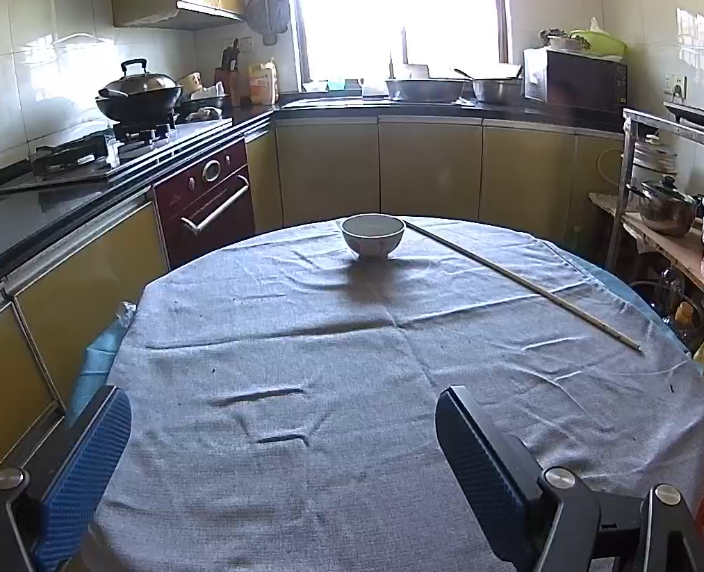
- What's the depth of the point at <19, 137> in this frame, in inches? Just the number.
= 36.3
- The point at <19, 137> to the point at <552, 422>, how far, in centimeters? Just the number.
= 141.8
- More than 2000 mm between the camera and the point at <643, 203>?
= no
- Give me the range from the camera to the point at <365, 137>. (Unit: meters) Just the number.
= 1.646
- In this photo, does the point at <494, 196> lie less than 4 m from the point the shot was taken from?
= yes
